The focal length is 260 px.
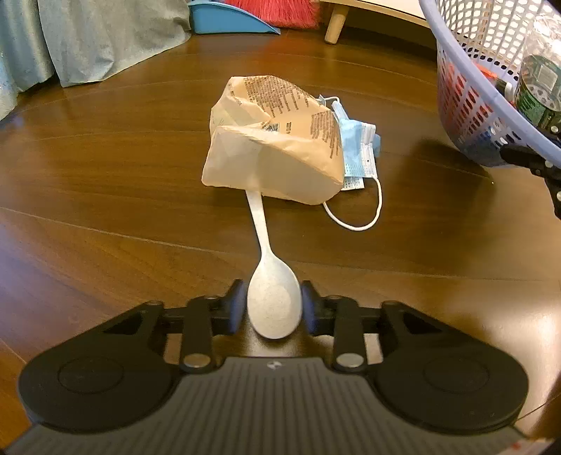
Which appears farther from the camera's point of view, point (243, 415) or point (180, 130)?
point (180, 130)

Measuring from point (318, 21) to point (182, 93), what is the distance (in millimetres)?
459

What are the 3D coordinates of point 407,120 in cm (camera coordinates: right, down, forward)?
(17.3, -13.7, 30.5)

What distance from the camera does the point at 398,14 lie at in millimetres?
376

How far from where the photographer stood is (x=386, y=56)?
1.570 ft

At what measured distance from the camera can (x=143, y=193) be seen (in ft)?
0.708

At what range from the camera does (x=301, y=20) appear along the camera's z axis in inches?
20.83

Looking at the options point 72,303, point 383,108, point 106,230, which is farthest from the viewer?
point 383,108

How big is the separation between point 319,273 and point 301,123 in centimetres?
10.7

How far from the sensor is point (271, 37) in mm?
501

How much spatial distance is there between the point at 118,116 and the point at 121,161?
112 millimetres

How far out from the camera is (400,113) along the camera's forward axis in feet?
1.032

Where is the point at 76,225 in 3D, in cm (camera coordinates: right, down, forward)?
(-18.8, 0.3, 19.3)

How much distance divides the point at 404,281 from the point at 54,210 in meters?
0.334

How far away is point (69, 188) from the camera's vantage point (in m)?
0.219

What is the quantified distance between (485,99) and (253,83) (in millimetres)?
175

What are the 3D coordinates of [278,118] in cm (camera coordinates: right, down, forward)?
(0.0, -7.8, 18.9)

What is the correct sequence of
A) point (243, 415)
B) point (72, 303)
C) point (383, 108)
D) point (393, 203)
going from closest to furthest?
point (243, 415), point (72, 303), point (393, 203), point (383, 108)

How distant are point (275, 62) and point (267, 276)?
0.386 meters

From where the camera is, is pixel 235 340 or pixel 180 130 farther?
pixel 180 130

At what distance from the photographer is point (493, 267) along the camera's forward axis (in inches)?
7.15

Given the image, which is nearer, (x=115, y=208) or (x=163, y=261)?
(x=163, y=261)

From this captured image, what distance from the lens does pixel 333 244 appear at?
7.64 inches
